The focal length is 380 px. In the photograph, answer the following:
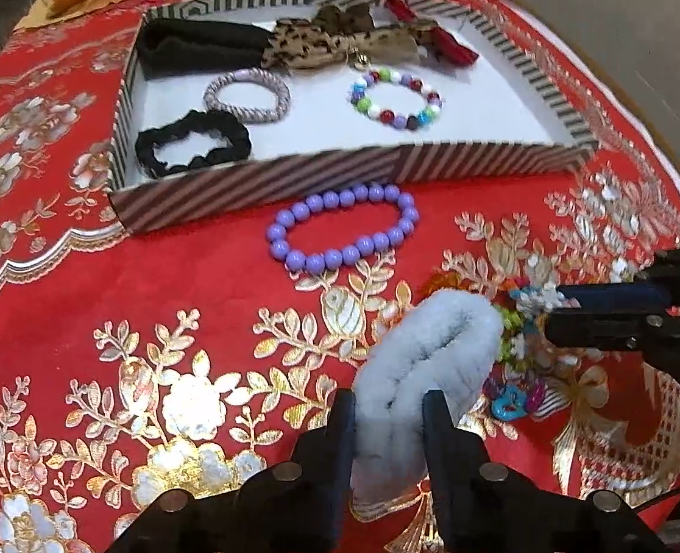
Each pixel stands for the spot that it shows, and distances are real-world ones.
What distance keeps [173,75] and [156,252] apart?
6.29 inches

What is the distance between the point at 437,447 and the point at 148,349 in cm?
13.5

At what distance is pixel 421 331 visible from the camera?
13.4 centimetres

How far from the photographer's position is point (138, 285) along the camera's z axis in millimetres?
170

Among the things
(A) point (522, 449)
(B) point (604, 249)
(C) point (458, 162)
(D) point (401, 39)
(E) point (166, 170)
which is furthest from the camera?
(D) point (401, 39)

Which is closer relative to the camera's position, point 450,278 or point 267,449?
point 267,449

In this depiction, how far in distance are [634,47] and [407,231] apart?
0.773m

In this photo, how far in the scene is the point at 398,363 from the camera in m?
0.128

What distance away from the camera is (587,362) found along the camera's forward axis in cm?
18.7

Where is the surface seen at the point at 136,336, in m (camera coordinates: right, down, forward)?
(-0.098, 0.026, 0.159)

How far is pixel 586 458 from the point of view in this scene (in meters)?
0.159

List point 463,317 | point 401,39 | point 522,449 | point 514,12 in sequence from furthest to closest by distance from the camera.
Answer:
point 514,12 > point 401,39 > point 522,449 > point 463,317

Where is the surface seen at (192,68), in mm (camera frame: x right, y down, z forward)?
(-115, -158, 239)

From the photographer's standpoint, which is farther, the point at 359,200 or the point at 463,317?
the point at 359,200

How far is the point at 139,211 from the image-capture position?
164 millimetres

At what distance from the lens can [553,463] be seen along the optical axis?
0.515 feet

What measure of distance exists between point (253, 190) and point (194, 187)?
0.031 meters

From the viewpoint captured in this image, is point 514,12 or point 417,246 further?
point 514,12

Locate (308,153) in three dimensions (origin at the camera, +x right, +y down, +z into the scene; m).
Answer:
(-0.016, -0.058, 0.170)

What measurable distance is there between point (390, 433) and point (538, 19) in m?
0.679

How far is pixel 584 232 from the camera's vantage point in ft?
0.777

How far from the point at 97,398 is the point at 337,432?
12.5 cm

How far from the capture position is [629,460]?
0.526 feet
